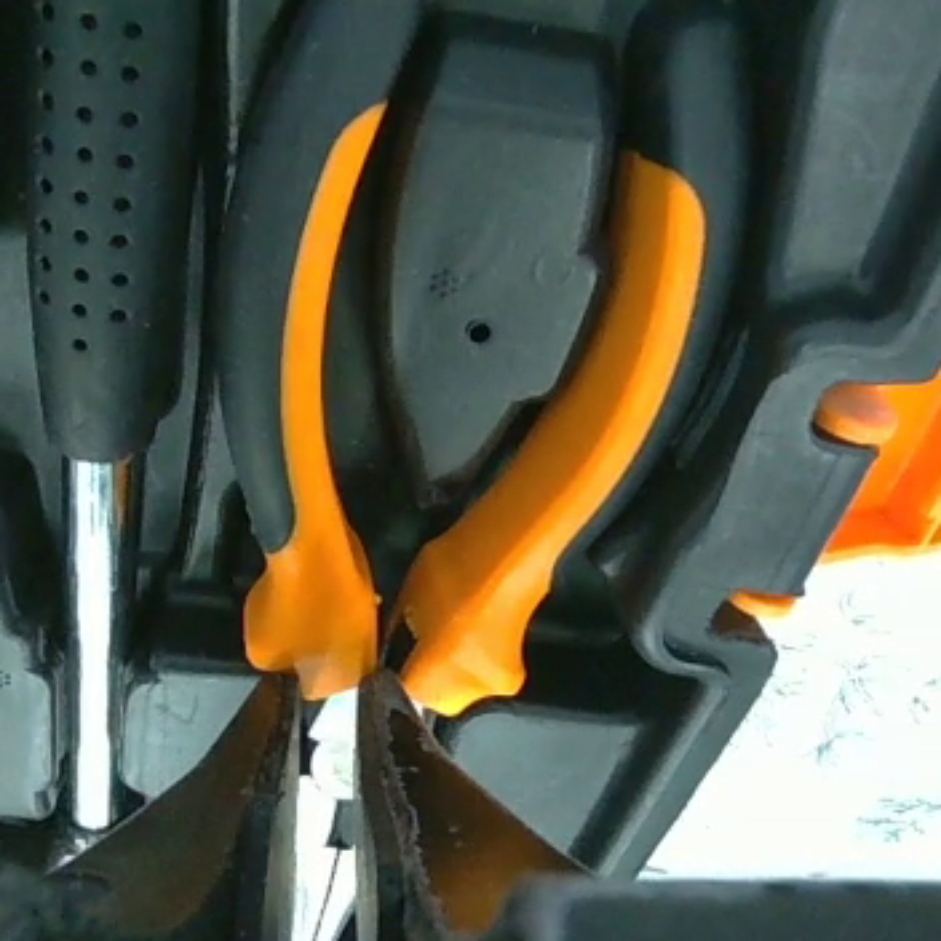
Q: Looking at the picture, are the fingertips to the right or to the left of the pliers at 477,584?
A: left
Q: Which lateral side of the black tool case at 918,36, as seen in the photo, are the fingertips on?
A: left
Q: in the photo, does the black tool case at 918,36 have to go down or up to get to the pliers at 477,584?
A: down
